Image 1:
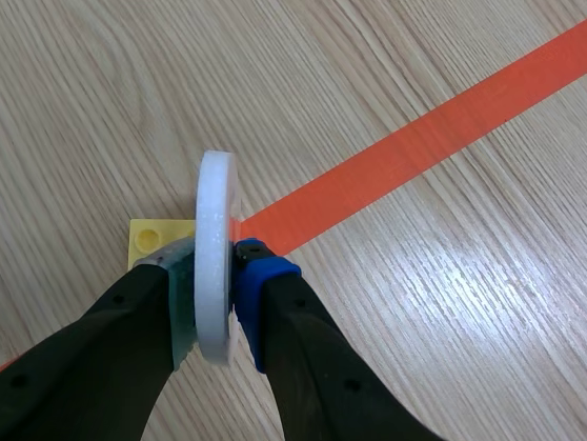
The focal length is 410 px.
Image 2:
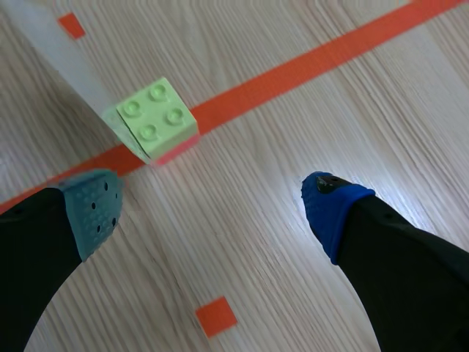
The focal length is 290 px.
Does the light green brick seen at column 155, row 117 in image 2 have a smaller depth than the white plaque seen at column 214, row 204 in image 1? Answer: nope
